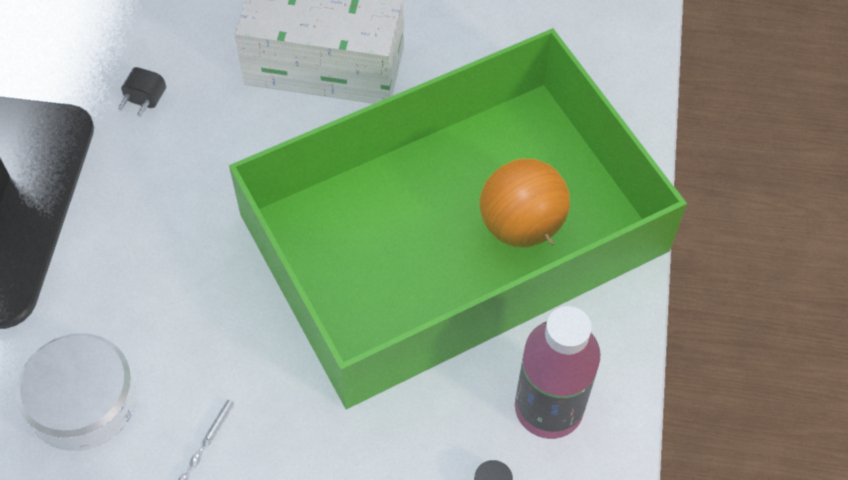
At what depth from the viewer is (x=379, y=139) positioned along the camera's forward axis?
1.040m

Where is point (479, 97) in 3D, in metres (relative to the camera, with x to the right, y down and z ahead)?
(0.048, -0.124, 1.066)

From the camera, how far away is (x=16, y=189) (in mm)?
1033

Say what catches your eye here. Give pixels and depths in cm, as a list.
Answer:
- box (322, 46): 103.6 cm
- can (77, 391): 91.3 cm

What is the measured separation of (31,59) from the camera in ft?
3.663

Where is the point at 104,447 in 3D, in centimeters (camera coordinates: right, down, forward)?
(-24.2, 15.7, 92.8)

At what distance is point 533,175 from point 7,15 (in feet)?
1.739

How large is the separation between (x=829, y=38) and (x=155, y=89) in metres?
1.361

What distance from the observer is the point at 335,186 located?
1046 mm

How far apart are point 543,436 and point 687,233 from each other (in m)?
0.994

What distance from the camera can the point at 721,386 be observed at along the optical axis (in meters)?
1.736

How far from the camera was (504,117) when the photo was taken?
1084mm

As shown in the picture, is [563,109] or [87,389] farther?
[563,109]

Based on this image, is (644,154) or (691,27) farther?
(691,27)

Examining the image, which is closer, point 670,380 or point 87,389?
point 87,389

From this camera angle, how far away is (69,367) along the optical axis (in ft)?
3.029

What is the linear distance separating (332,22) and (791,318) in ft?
3.312

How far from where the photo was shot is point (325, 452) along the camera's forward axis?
36.52 inches
